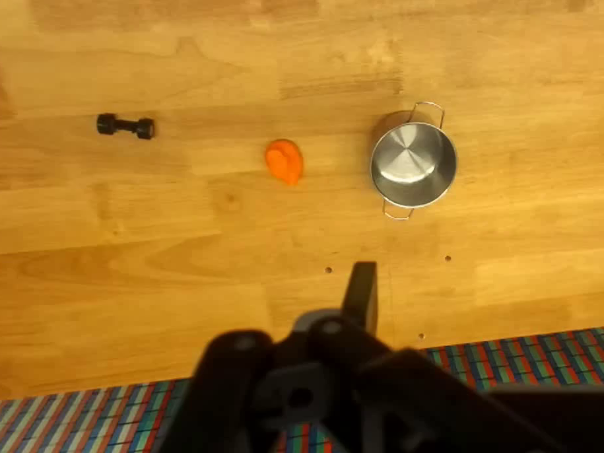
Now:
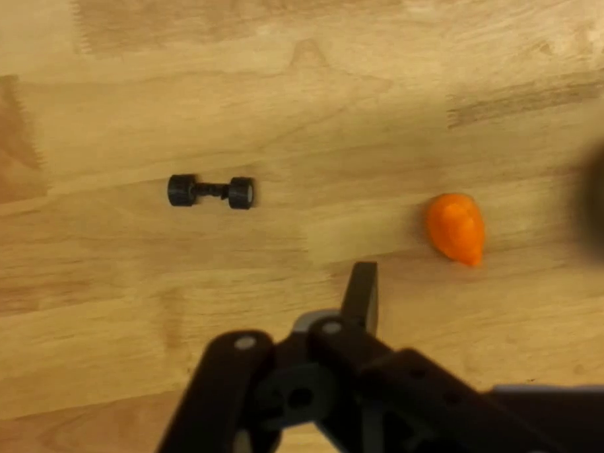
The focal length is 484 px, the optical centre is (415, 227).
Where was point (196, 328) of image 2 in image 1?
[119, 208]
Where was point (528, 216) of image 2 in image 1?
[331, 157]
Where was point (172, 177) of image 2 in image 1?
[99, 115]
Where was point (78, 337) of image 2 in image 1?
[40, 208]
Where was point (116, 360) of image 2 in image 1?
[66, 224]
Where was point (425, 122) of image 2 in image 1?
[265, 95]
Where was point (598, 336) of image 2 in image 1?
[375, 230]
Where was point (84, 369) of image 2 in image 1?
[45, 228]
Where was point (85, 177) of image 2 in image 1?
[39, 109]
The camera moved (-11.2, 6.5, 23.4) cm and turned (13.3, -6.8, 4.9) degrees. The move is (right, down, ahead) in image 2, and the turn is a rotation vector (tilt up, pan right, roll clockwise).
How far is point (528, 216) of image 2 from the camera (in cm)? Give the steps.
Same point in image 1: (331, 157)
Lens distortion: small
Corrected for the turn = (331, 157) rotated by (-13.3, 6.8, -4.9) degrees = (389, 275)
Shift in x = 389 - 528 = -139 px
Pixels from centre = 389 - 415 = -26 px
Depth = (focal length * move right - pixels from centre * move ahead) / shift = (484 * (-11.2) - (-26) * 23.4) / (-139) = (-5420.8 - (-608.4)) / (-139) = -4812.4 / (-139) = 34.6 cm
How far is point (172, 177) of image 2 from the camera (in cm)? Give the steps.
Same point in image 1: (99, 115)
Lens distortion: small
Corrected for the turn = (99, 115) rotated by (-13.3, 6.8, -4.9) degrees = (177, 255)
Shift in y = 255 - 177 = 78 px
Pixels from centre = 255 - 227 = 28 px
Depth = (focal length * move down - pixels from centre * move ahead) / shift = (484 * 6.5 - 28 * 23.4) / 78 = (3146 - 655.2) / 78 = 2490.8 / 78 = 31.9 cm
